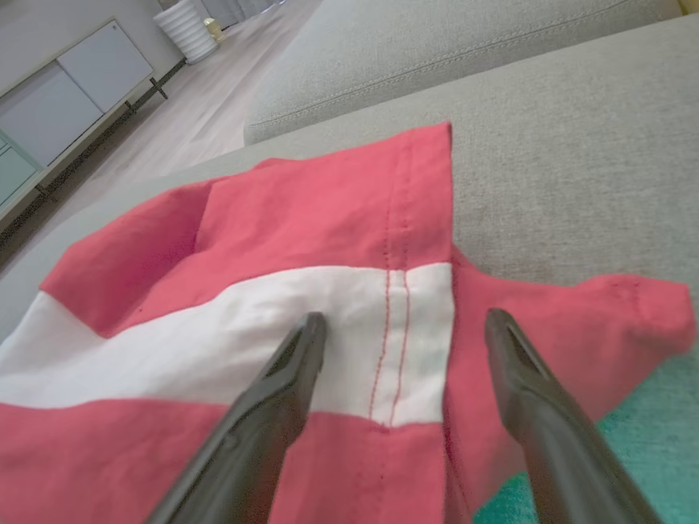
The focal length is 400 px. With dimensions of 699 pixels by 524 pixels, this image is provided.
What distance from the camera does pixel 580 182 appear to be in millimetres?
156

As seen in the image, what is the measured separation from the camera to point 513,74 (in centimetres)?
26.3

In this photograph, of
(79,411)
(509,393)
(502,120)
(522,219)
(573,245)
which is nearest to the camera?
(509,393)

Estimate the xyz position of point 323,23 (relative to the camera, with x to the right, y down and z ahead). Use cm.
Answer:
(-3.8, -37.2, 65.0)

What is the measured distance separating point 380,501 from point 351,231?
0.240 ft

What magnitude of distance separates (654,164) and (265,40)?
9.912 feet

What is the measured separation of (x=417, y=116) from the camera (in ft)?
0.893

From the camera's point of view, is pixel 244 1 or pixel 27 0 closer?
pixel 27 0

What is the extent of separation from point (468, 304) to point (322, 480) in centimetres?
5.9

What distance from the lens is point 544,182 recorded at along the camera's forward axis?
6.48 inches

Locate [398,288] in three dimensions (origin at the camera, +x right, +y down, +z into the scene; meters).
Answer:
(0.014, 0.007, 0.109)

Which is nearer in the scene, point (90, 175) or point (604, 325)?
point (604, 325)

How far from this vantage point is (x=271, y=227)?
148 mm

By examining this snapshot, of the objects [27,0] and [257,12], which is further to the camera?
[257,12]

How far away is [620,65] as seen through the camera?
209mm

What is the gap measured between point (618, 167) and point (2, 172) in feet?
8.094

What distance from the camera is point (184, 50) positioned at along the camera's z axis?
3241 millimetres

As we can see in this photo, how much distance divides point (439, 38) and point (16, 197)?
2.221 meters

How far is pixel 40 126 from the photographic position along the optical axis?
6.954 ft

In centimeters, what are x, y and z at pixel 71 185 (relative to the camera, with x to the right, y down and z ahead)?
(-151.4, -41.5, 236.2)

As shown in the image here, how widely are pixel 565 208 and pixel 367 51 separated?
42.5 centimetres

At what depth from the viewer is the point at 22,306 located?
36.3 centimetres

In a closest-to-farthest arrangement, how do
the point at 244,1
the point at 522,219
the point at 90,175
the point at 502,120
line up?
1. the point at 522,219
2. the point at 502,120
3. the point at 90,175
4. the point at 244,1
